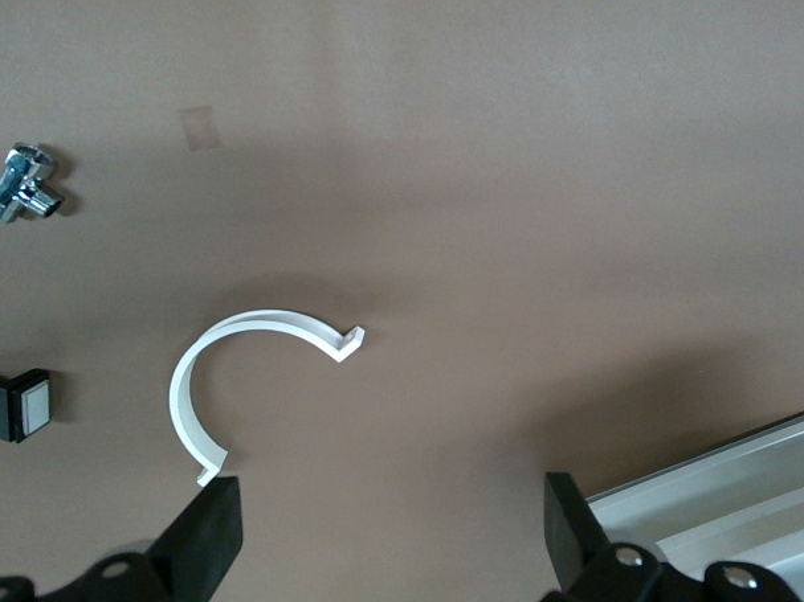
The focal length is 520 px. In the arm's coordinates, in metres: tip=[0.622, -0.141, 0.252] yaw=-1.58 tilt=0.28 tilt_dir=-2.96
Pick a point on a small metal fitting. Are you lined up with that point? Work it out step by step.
Small metal fitting: at (27, 184)
Going straight down, the gripper lands at: (396, 255)
Gap right in the picture ~ -0.256 m
Gap up in the picture ~ 0.064 m
Picture right, in the arm's axes = (cos(yaw), sin(yaw)) = (cos(-1.58), sin(-1.58)) = (-0.009, -1.000)
Picture up, in the arm's axes = (-sin(yaw), cos(yaw)) = (1.000, -0.009)
Move = gap right * picture right + gap up * picture up = -0.256 * (-0.009, -1.000) + 0.064 * (1.000, -0.009) = (0.066, 0.255) m
New position = tip + move = (0.622, -0.141) + (0.066, 0.255) = (0.688, 0.114) m
Length of the move = sqrt(0.066**2 + 0.255**2) = 0.263 m
Lined up (within 0.02 m)? 0.263 >= 0.02, so no
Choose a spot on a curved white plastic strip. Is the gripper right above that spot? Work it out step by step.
Curved white plastic strip: at (199, 345)
Going straight down, the gripper lands at: (396, 255)
Gap right in the picture ~ -0.156 m
Gap up in the picture ~ -0.063 m
Picture right, in the arm's axes = (cos(yaw), sin(yaw)) = (cos(-1.58), sin(-1.58)) = (-0.009, -1.000)
Picture up, in the arm's axes = (-sin(yaw), cos(yaw)) = (1.000, -0.009)
Move = gap right * picture right + gap up * picture up = -0.156 * (-0.009, -1.000) + (-0.063) * (1.000, -0.009) = (-0.062, 0.157) m
New position = tip + move = (0.622, -0.141) + (-0.062, 0.157) = (0.560, 0.016) m
Length of the move = sqrt((-0.062)**2 + 0.157**2) = 0.169 m
Lined up (within 0.02 m)? 0.169 >= 0.02, so no
